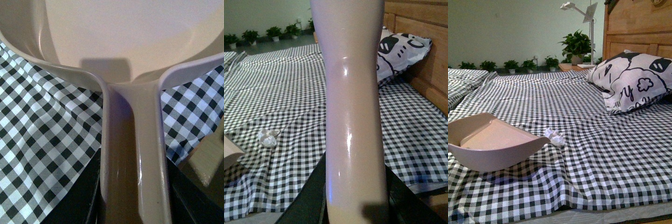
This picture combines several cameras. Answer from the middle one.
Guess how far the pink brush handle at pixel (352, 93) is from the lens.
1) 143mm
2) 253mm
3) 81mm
3
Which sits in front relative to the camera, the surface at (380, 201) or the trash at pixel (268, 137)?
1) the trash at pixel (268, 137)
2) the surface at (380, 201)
2
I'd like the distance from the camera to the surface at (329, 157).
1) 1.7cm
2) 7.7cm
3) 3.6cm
2
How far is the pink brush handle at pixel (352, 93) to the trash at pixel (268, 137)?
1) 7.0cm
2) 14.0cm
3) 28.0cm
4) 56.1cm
4
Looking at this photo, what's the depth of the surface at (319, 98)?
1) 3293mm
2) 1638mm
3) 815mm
3
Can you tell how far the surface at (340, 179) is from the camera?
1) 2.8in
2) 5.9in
1
